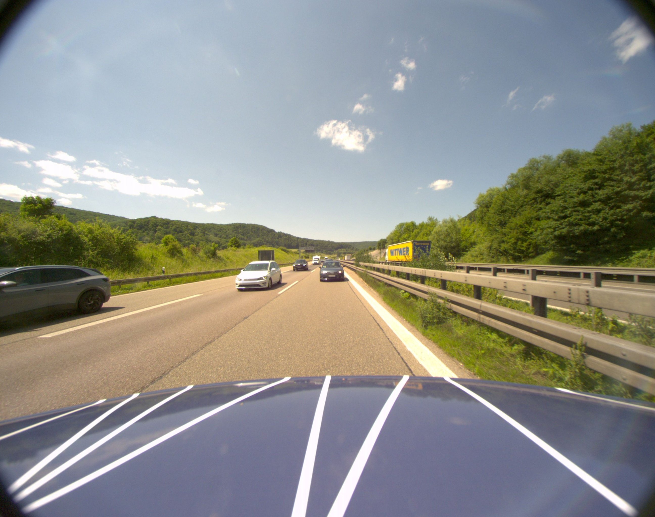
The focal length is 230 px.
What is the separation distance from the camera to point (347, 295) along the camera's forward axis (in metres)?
10.2

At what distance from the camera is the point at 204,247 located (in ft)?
107

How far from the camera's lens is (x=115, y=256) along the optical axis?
17.7m

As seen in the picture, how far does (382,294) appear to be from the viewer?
30.5 feet

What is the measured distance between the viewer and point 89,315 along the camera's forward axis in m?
7.48

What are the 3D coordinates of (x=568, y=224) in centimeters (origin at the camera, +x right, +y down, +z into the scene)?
(2264, -345, 2170)

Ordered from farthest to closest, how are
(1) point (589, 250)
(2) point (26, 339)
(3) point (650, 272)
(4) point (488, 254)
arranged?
(4) point (488, 254), (1) point (589, 250), (3) point (650, 272), (2) point (26, 339)

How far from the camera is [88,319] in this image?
724 centimetres

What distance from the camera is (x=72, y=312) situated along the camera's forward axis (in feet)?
22.9

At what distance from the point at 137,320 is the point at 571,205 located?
32976 mm

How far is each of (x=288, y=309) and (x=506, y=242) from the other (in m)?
37.0

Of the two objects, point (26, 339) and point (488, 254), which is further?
point (488, 254)

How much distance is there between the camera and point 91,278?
768 cm

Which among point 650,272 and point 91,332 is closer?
point 91,332

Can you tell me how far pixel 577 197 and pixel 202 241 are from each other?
4257 cm

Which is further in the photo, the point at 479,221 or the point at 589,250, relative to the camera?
the point at 479,221

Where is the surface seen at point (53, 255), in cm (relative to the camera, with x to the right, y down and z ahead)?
(-1733, -35, 1450)

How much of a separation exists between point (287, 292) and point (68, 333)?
7.46 meters

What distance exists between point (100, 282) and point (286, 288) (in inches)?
306

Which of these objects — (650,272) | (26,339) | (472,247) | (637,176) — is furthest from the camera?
(472,247)

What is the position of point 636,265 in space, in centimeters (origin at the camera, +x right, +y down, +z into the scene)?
(2401, 35, 1793)

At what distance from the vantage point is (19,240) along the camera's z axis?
13.0 meters

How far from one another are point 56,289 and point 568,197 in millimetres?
35645
